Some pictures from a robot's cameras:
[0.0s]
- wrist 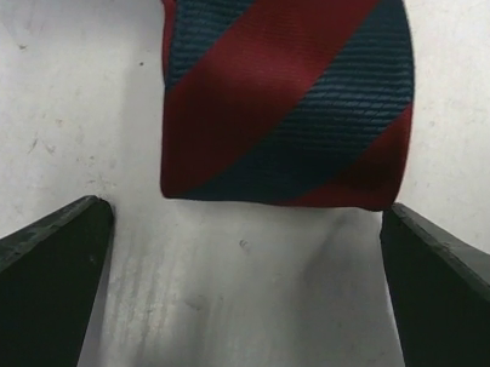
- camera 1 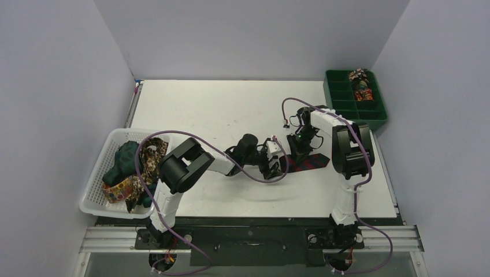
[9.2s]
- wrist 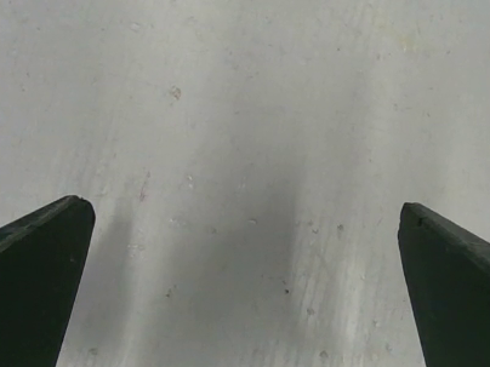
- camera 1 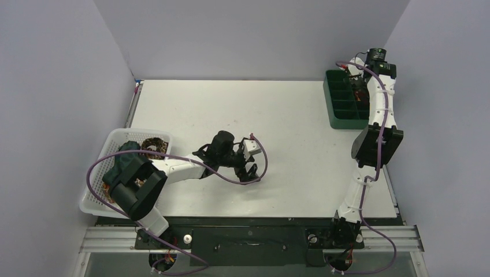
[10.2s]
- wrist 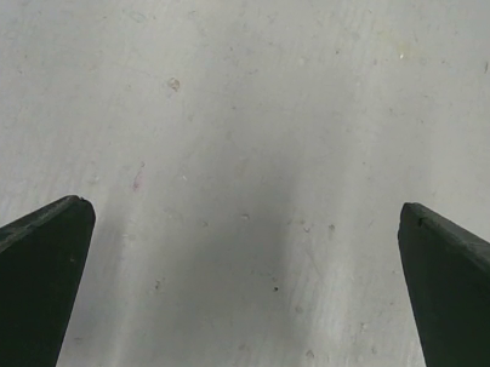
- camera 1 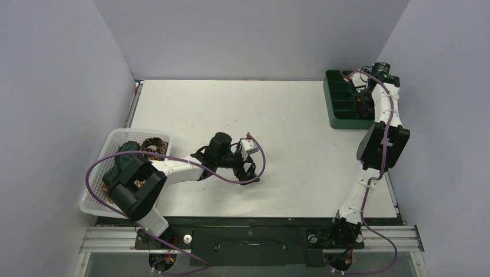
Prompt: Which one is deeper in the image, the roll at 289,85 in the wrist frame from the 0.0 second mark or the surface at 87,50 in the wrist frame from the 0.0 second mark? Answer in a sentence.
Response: Of the surface at 87,50 in the wrist frame from the 0.0 second mark and the roll at 289,85 in the wrist frame from the 0.0 second mark, the camera is farther from the surface at 87,50 in the wrist frame from the 0.0 second mark.

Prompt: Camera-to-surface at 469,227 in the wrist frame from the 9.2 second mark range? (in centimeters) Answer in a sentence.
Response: The depth of the surface at 469,227 in the wrist frame from the 9.2 second mark is 22.9 cm.

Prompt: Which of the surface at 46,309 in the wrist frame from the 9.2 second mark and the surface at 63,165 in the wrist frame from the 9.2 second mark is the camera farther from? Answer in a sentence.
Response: Of the pair the surface at 46,309 in the wrist frame from the 9.2 second mark and the surface at 63,165 in the wrist frame from the 9.2 second mark, the one farther out is the surface at 63,165 in the wrist frame from the 9.2 second mark.

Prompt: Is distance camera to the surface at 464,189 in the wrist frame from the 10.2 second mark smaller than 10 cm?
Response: No.

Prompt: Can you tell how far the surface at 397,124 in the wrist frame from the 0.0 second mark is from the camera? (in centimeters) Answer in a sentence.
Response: The distance between the lens and the surface at 397,124 in the wrist frame from the 0.0 second mark is 10.2 cm.

